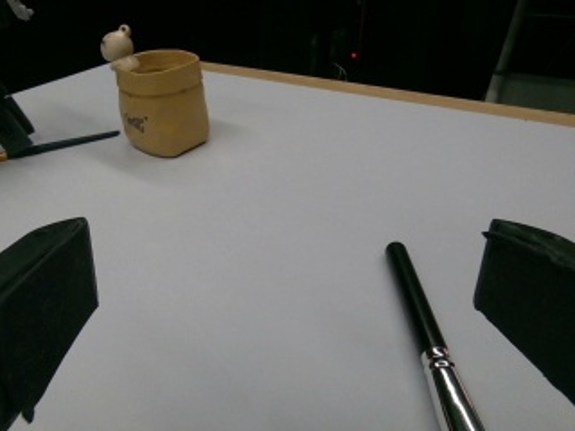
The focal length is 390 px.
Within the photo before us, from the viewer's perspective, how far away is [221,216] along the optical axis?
0.891 ft

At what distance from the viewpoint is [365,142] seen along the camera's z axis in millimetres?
363

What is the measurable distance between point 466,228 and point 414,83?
1636 millimetres

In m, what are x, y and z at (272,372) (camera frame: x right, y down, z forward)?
(-0.007, 0.070, 0.173)

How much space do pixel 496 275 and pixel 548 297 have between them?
0.012m

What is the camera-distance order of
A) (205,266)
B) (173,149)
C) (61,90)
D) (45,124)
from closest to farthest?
(205,266), (173,149), (45,124), (61,90)

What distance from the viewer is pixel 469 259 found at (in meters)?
0.232

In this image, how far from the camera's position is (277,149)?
0.353 meters

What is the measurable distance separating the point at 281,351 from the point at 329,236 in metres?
0.090

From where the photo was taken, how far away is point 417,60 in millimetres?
1685

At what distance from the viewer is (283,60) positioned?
1.588 m

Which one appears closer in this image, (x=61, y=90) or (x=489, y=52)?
(x=61, y=90)

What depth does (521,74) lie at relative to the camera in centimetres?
153.5

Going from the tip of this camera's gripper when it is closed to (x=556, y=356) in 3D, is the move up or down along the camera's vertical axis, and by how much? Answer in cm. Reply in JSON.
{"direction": "down", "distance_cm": 2.0}

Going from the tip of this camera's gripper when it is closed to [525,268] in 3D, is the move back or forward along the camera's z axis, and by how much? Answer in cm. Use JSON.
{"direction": "back", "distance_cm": 3.1}

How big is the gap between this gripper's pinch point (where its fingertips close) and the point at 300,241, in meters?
0.135

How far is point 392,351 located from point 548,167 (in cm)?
22.7

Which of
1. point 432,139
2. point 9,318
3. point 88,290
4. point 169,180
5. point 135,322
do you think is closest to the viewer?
point 9,318

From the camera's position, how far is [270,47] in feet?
5.013

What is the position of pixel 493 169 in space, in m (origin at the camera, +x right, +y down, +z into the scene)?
(0.158, -0.035, 0.317)

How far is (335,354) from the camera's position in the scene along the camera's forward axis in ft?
0.592

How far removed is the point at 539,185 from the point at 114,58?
0.345 meters

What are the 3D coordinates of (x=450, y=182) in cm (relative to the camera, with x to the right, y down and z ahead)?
(12.0, -2.5, 30.3)

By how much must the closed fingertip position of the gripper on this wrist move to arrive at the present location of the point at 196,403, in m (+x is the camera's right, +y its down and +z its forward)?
(-0.036, 0.073, 0.049)

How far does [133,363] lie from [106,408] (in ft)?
0.073

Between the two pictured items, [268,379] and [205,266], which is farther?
[205,266]

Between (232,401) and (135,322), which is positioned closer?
(232,401)
